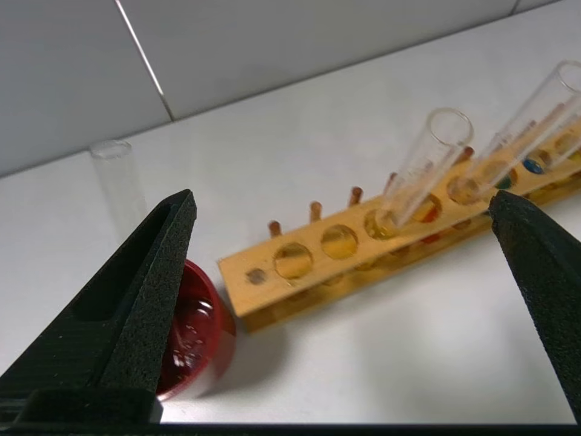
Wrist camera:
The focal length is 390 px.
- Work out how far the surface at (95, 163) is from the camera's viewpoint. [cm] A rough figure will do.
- Roughly 37 centimeters
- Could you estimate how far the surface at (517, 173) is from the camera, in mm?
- Roughly 251 millimeters
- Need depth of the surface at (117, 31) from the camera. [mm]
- Roughly 294 millimeters
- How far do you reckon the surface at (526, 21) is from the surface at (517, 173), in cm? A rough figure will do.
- Roughly 29 centimeters
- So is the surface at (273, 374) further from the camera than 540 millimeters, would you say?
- No
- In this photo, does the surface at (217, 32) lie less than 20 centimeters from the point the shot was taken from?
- No
